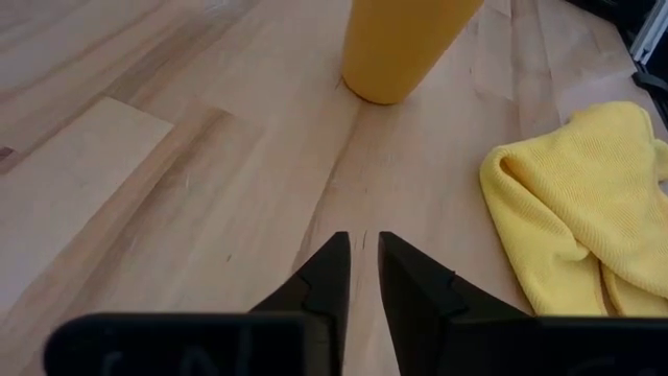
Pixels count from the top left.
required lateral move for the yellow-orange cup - right
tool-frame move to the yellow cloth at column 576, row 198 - right 14.6cm, then down 2.4cm, then forward 10.8cm
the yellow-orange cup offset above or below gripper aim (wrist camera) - up 7.7cm
